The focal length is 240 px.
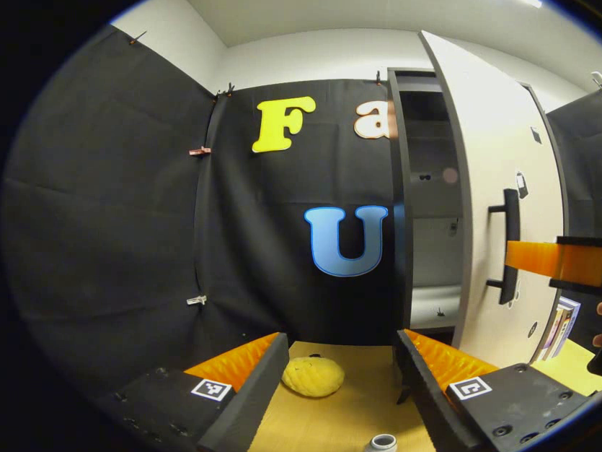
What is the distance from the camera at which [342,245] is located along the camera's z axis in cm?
85.9

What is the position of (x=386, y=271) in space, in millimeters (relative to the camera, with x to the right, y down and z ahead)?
(319, 197, 817)

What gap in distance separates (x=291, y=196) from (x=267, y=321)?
2.016 feet

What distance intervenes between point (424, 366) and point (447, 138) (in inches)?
30.58

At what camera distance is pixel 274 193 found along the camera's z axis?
93.0 centimetres

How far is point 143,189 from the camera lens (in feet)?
2.24

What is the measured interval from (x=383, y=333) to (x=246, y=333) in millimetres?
605

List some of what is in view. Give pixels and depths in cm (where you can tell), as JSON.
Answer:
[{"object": "cabinet", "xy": [430, 209], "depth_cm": 61.6}, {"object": "handle", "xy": [512, 223]}]

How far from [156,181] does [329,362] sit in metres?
0.91

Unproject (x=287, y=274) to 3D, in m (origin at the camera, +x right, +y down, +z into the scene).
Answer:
(-0.058, 0.217, 0.905)

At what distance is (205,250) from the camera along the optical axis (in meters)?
0.94

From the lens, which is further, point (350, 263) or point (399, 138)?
point (350, 263)

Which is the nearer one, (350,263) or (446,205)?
(446,205)

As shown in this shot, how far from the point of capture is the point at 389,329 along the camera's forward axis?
2.628ft

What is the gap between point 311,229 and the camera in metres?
0.89

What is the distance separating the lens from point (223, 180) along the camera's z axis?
3.176 ft

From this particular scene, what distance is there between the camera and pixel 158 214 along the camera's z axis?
0.75 m

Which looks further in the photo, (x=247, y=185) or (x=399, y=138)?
(x=247, y=185)
